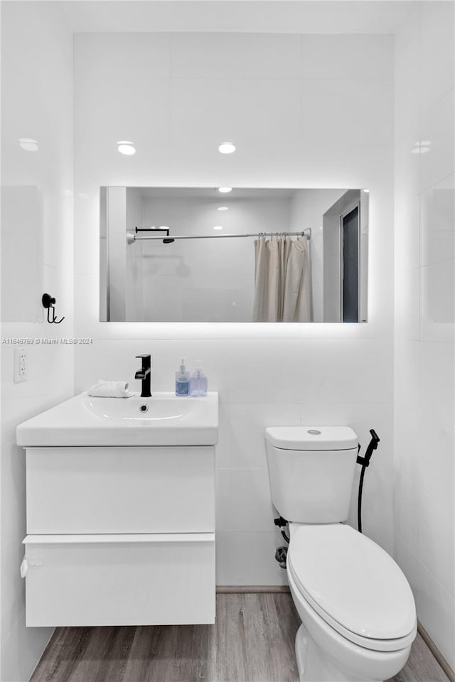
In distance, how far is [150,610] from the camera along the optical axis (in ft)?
4.18

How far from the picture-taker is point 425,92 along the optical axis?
5.16 feet

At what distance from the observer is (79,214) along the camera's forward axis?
182 centimetres

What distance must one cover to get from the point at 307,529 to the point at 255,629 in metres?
0.48

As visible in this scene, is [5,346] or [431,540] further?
[431,540]

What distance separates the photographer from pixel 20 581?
1348 mm

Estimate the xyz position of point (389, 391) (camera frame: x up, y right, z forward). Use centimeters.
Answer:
(-22, 71, 185)

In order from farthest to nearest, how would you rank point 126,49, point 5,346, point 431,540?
point 126,49, point 431,540, point 5,346

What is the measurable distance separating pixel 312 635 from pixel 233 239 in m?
1.43

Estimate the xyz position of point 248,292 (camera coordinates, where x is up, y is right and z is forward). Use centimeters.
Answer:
(21, 9, 181)

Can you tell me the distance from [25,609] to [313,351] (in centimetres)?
139

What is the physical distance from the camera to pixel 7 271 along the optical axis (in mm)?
1270

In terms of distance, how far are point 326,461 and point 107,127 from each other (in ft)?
5.47

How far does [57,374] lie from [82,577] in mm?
740

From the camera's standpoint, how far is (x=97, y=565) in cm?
126

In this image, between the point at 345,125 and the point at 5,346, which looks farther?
the point at 345,125

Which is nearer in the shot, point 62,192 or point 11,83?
point 11,83

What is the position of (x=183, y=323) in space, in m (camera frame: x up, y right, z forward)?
(0.08, -0.19, 1.83)

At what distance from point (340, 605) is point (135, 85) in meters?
2.06

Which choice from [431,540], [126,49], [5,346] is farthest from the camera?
[126,49]

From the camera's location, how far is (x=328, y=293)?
71.6 inches

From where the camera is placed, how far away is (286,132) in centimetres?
183

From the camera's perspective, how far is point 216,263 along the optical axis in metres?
1.81
